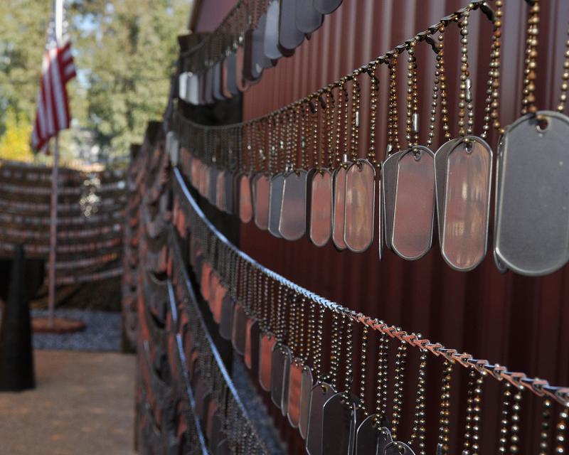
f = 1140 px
(1) What's the end-to-end length of the dark dog tag located at (304, 401) (inches)? Answer in JSON.
Solution: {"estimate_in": 1.8}
(2) Report the depth value at the dark dog tag located at (304, 401). Use inches. Answer in JSON.
Solution: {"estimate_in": 27.6}
